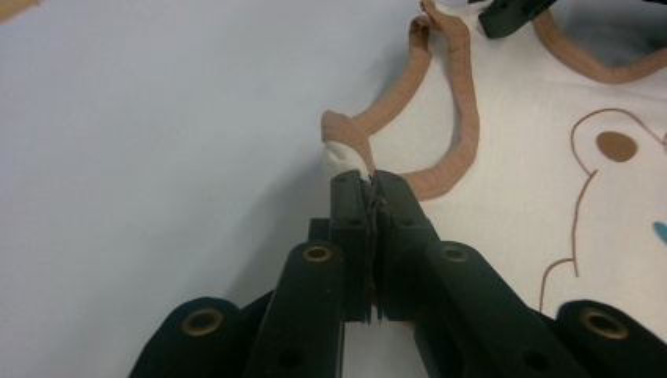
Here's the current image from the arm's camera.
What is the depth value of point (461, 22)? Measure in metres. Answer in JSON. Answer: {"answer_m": 0.183}
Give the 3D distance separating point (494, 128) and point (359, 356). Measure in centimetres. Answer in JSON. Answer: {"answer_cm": 13.7}
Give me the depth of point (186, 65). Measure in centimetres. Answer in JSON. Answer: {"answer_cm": 21.1}
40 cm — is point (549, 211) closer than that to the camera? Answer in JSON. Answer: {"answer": true}
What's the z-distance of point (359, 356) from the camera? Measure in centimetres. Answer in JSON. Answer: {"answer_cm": 13.7}
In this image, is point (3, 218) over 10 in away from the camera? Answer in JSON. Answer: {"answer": false}
